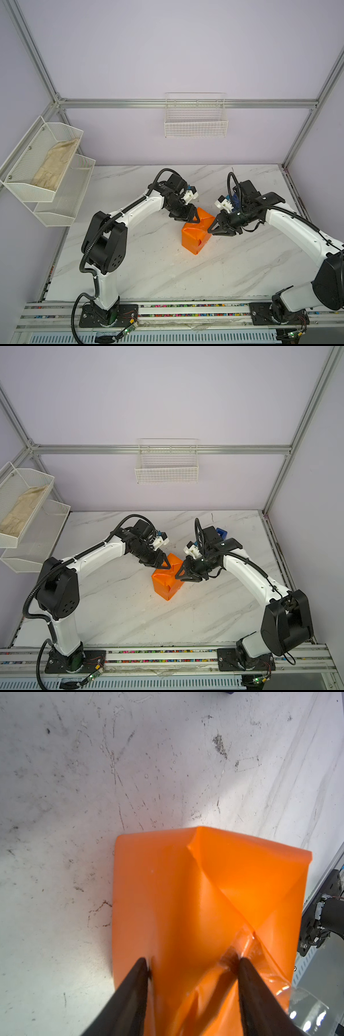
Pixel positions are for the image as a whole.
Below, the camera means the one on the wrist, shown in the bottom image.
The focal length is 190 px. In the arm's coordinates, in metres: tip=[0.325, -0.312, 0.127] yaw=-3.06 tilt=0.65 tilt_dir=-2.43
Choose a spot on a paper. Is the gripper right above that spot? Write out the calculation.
Paper: at (191, 895)
Spot straight below the gripper: (191, 973)
Gap right in the picture ~ -0.009 m
Gap up in the picture ~ 0.041 m
Picture right, in the arm's axes = (cos(yaw), sin(yaw)) = (cos(-3.06), sin(-3.06)) = (-0.997, -0.082)
Picture up, in the arm's axes = (-sin(yaw), cos(yaw)) = (0.082, -0.997)
Move = gap right * picture right + gap up * picture up = -0.009 * (-0.997, -0.082) + 0.041 * (0.082, -0.997) = (0.012, -0.040) m
Target = tip + move = (0.325, -0.312) + (0.012, -0.040) = (0.337, -0.352) m
Distance to move = sqrt(0.012**2 + (-0.040)**2) = 0.042 m
Lined up (within 0.02 m)? 0.042 >= 0.02, so no
